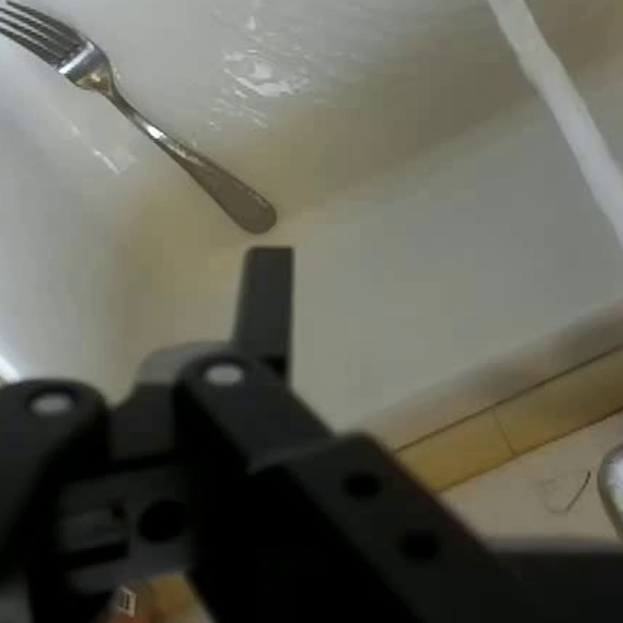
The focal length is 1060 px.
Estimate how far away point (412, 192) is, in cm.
63.6
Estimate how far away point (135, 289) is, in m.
0.646
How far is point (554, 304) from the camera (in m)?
0.549
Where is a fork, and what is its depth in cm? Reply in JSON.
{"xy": [23, 25], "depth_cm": 57.8}
